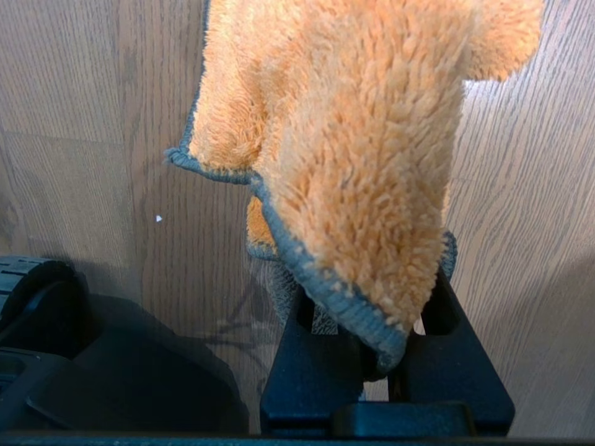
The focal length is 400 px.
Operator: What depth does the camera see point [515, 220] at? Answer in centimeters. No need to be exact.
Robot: 41 centimeters.
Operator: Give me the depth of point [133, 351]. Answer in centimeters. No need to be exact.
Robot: 51 centimeters.
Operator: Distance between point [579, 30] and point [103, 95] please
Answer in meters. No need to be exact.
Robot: 0.45 meters.
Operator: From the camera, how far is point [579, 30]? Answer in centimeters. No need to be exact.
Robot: 32 centimeters.
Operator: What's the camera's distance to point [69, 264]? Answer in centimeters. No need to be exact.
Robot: 51 centimeters.
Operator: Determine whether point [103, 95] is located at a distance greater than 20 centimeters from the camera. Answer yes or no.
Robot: Yes.
